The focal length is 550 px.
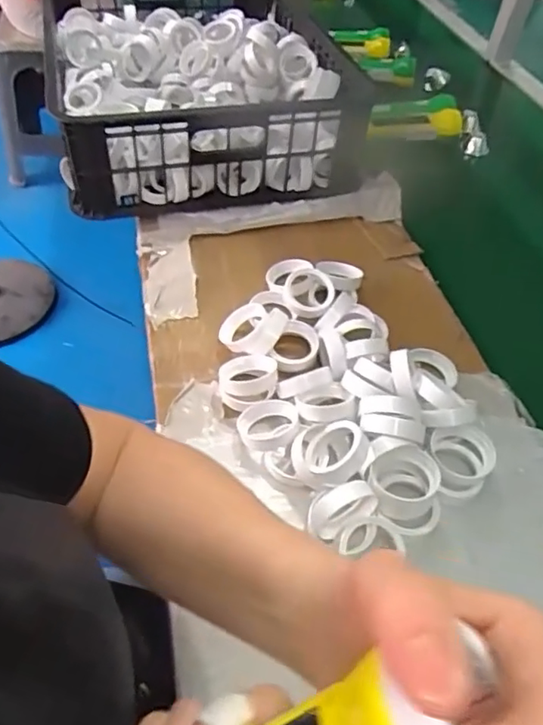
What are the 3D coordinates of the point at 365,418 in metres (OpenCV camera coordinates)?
(0.077, 0.046, 0.459)

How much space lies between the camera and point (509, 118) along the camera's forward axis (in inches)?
41.61

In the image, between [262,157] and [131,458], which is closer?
[131,458]

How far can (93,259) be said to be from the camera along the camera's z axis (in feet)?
6.795

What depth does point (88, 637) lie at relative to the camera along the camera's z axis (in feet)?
0.773

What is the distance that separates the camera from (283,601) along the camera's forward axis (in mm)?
253

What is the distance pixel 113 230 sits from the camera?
200.0 centimetres

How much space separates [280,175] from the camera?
0.731 metres

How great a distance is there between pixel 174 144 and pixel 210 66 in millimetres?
224

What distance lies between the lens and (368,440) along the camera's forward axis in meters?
0.453

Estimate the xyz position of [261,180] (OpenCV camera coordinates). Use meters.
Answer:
(-0.014, -0.245, 0.739)

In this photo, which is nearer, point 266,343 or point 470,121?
point 266,343

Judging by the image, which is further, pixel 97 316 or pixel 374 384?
pixel 97 316

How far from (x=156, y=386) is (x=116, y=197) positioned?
11.59 inches

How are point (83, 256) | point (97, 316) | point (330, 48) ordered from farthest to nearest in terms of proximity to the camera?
point (83, 256)
point (97, 316)
point (330, 48)

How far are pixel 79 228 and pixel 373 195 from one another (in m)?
1.614

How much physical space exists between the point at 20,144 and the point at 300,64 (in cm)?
154.3

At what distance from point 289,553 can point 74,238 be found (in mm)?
2056

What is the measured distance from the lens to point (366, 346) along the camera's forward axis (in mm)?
514

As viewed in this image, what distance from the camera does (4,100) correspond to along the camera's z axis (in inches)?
78.58

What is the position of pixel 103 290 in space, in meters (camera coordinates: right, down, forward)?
(-0.642, -0.276, 2.087)

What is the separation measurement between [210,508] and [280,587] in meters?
0.058

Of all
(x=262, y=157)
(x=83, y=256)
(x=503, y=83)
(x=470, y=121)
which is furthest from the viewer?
(x=83, y=256)
